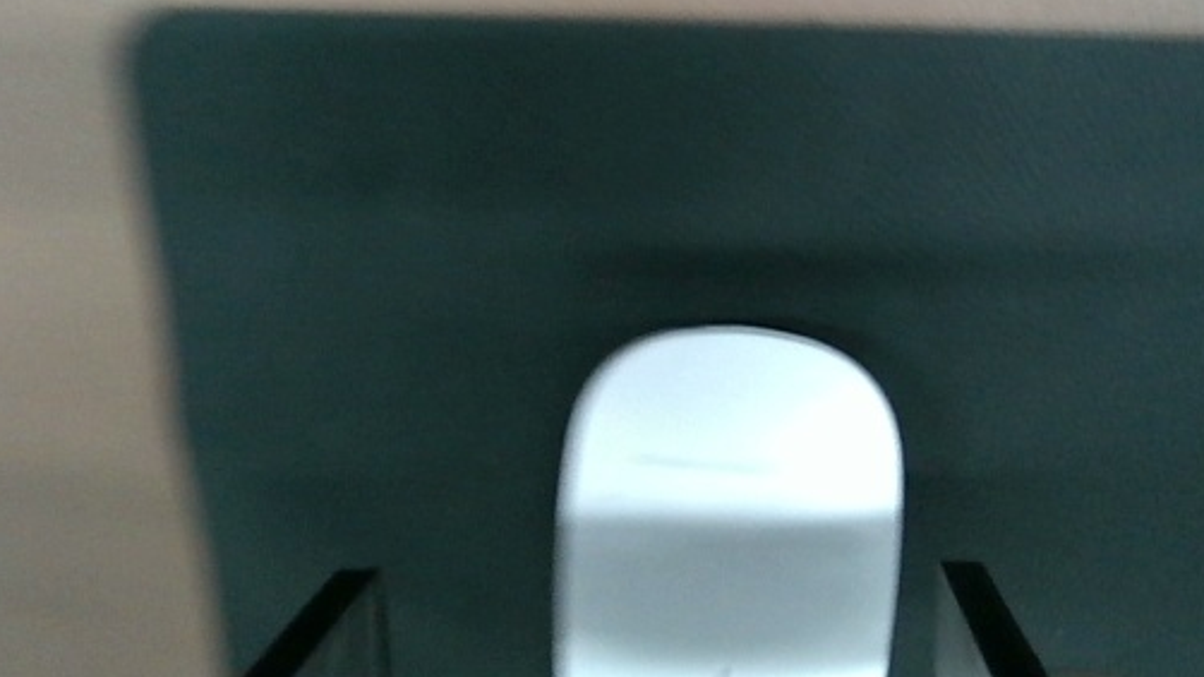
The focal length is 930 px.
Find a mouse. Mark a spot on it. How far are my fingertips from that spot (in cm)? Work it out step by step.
Where the fingertips would meet: pixel (666, 583), depth ≈ 16.4 cm
Mouse: pixel (730, 483), depth ≈ 16.3 cm
Ahead = object depth - fingertip depth = 16.3 - 16.4 = -0.1 cm
Right of the fingertips ≈ 1.1 cm
Down from the fingertips ≈ -1.8 cm
Distance = √(ahead² + right² + down²) = √((-0.1)² + 1.1² + (-1.8)²) = 2.1 cm
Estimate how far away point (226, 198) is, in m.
0.164
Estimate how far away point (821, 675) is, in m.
0.172
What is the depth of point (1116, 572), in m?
0.180
